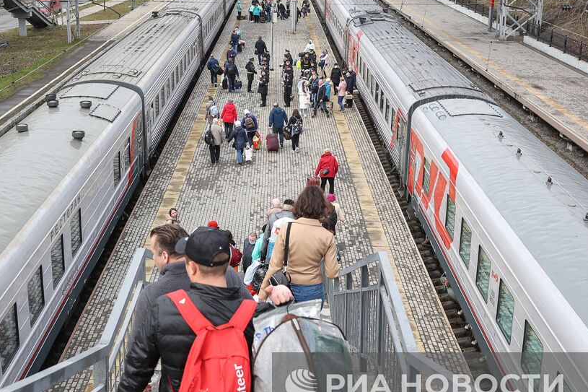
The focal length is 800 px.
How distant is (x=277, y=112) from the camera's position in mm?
21695

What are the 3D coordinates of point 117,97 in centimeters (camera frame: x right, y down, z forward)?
(-383, -212, 1723)

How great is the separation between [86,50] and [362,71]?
18595 millimetres

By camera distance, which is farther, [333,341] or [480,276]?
[480,276]

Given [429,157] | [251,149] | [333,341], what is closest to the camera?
[333,341]

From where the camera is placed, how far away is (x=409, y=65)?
19761 millimetres

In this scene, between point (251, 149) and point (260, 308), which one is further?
point (251, 149)

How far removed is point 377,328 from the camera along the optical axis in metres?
7.14

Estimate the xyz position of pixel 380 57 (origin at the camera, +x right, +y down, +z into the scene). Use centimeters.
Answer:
(236, -378, 2188)

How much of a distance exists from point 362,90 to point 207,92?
248 inches

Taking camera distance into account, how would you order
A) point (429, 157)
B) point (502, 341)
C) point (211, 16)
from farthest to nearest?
1. point (211, 16)
2. point (429, 157)
3. point (502, 341)

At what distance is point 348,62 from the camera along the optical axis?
29.7 meters

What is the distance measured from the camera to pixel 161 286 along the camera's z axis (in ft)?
15.3

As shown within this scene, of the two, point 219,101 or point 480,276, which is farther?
point 219,101

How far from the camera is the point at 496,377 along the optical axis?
10205 mm

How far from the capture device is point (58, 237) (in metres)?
11.7

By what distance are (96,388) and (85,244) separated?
8.50 meters

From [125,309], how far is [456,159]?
27.4 ft

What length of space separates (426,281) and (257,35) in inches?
1180

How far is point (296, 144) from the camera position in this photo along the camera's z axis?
22.2 m

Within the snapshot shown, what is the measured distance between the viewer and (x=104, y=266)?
1489cm

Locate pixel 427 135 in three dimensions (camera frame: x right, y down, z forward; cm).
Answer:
(251, -114, 1515)

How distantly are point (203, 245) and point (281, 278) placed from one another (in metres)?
3.06
